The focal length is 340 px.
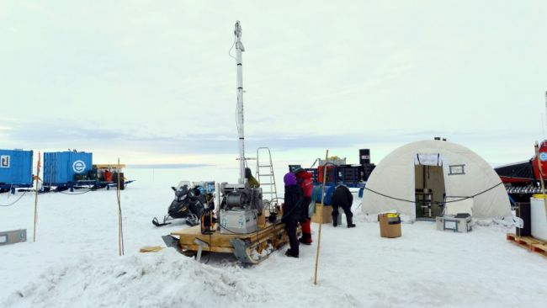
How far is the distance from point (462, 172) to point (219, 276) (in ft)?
32.0

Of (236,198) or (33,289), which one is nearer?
(33,289)

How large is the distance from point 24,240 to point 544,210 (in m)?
12.4

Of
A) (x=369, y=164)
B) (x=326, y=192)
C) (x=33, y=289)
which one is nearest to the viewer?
(x=33, y=289)

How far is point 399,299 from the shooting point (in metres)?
4.82

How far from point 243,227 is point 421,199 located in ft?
30.1

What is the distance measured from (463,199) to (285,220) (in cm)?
682

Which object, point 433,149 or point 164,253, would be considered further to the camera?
point 433,149

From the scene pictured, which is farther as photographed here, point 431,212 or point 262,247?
point 431,212

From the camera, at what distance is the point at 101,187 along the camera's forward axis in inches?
1087

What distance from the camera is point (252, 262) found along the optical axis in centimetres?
625

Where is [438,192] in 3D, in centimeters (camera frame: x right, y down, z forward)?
(670, 155, 1364)

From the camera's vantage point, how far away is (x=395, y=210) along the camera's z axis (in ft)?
37.9

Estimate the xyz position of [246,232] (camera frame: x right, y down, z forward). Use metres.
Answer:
(-0.53, 1.53, 6.55)

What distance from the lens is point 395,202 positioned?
11.7 meters

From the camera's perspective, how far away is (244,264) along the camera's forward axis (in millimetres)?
6434

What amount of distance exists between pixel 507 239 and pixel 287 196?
5.61 m

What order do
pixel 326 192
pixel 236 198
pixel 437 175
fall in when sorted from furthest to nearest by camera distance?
pixel 437 175, pixel 326 192, pixel 236 198

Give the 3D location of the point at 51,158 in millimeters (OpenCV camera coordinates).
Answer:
(-16453, 343, 24969)

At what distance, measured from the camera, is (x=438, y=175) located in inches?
541

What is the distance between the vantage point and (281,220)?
734 centimetres

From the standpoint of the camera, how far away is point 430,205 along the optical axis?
1288cm

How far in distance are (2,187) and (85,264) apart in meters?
24.4
